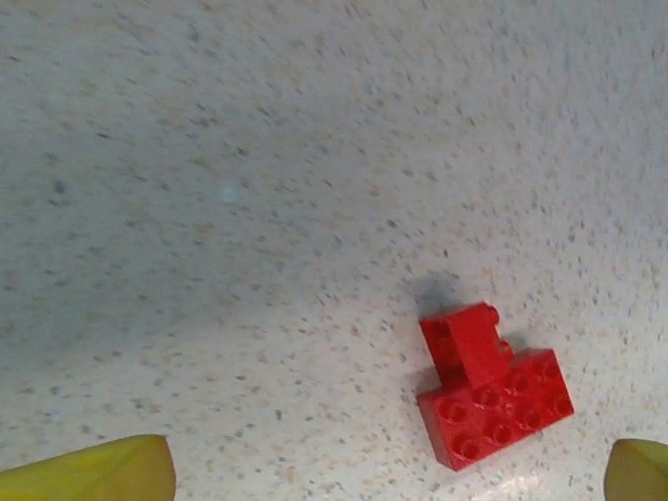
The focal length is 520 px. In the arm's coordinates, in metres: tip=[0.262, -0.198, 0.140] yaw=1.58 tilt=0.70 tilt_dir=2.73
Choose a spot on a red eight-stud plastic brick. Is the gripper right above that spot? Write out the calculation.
Red eight-stud plastic brick: pixel (500, 395)
Where the gripper would land: (288, 403)
Gap right in the image ≈ 0.086 m
Gap up in the image ≈ 0.003 m
Image right, in the arm's axes = (cos(yaw), sin(yaw)) = (cos(1.58), sin(1.58)) = (-0.009, 1.000)
Image up, in the arm's axes = (-sin(yaw), cos(yaw)) = (-1.000, -0.009)
Move = gap right × image right + gap up × image up = 0.086 × (-0.009, 1.000) + 0.003 × (-1.000, -0.009) = (-0.004, 0.086) m
New position = tip + move = (0.262, -0.198) + (-0.004, 0.086) = (0.258, -0.112) m
Length of the move = √((-0.004)² + 0.086²) = 0.086 m
Lined up (within 0.02 m)? 0.086 ≥ 0.02, so no
